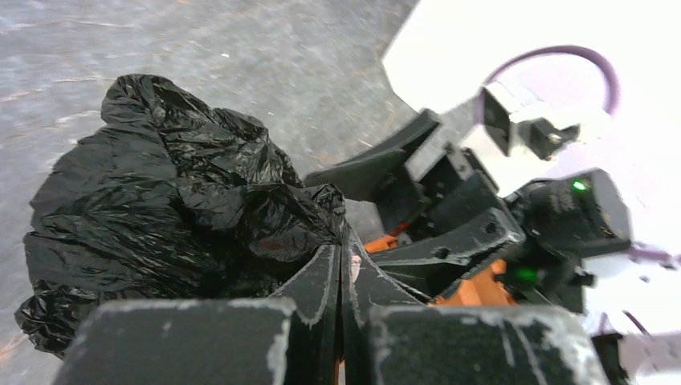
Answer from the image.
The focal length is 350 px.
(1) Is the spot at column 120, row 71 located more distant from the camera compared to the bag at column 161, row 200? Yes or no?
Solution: yes
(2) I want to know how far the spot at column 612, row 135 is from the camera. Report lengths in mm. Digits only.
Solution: 644
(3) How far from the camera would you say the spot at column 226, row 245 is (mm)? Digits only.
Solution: 169
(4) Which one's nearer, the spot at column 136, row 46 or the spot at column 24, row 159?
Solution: spot at column 24, row 159
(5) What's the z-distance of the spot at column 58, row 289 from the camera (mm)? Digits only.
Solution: 142
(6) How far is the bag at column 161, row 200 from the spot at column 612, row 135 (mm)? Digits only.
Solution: 768
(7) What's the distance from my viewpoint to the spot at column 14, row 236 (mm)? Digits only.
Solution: 292
